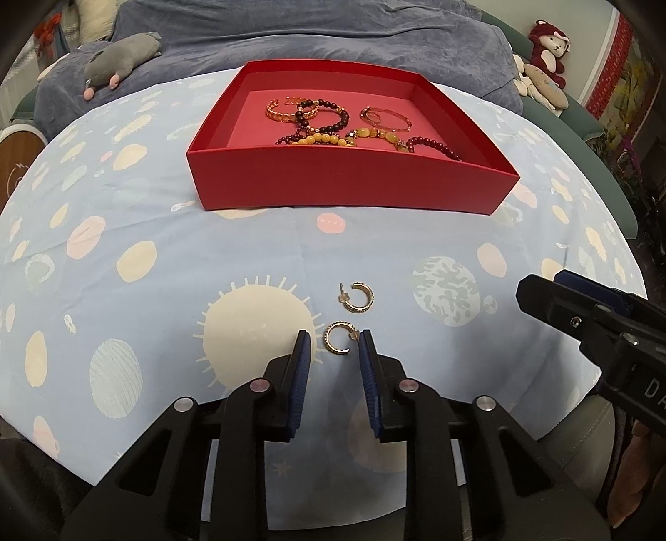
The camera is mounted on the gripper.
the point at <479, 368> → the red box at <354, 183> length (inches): 5.5
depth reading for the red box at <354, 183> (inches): 6.3
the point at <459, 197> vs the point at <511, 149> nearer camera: point at <459, 197>
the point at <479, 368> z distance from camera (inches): 5.0
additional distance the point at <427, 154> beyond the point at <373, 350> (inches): 5.2
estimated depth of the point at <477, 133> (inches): 7.7
